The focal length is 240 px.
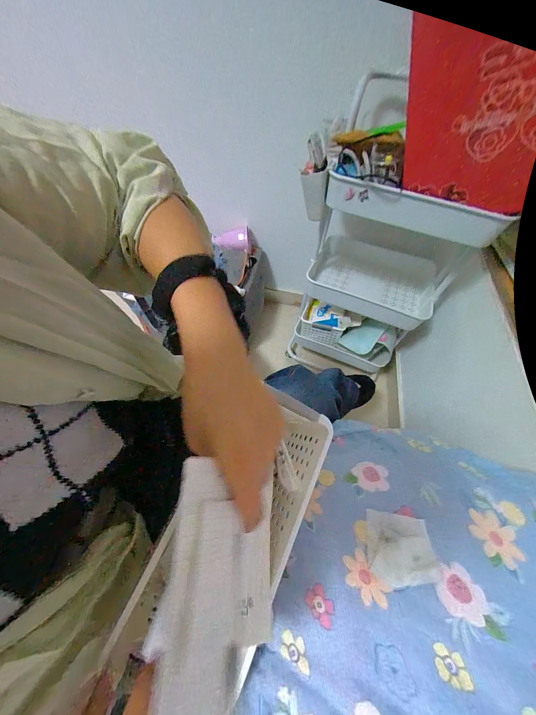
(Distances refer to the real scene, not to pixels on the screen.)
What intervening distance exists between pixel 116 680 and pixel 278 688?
15.7 cm

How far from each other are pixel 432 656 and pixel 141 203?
1.570 ft

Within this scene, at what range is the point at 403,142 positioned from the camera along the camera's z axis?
19.46 inches

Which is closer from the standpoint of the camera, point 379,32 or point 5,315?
point 5,315

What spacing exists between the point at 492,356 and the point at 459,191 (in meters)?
0.563

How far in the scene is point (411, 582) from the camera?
247mm

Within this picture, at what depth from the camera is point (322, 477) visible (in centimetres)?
32.3

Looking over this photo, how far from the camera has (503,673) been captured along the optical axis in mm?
218

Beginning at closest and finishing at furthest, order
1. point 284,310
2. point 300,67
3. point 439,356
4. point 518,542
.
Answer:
point 518,542, point 300,67, point 439,356, point 284,310

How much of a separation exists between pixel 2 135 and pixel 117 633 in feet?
1.155

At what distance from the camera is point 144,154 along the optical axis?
201mm

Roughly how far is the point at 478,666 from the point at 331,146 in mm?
905

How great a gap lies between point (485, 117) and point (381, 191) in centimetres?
17.6

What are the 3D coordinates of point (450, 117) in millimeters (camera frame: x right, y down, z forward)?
(329, -432, 435)

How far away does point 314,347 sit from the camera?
1079mm

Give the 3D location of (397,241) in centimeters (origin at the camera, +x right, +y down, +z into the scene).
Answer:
(48.1, -42.8, 89.3)

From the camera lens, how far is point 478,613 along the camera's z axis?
236mm

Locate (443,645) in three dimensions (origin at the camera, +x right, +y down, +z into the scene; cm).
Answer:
(16.6, 27.3, 22.9)

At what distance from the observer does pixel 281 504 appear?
0.305m

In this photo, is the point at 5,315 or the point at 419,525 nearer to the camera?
the point at 5,315

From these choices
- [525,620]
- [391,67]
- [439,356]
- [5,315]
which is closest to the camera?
[5,315]

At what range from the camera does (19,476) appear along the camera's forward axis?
14.1 cm

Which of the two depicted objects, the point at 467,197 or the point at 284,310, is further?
the point at 284,310
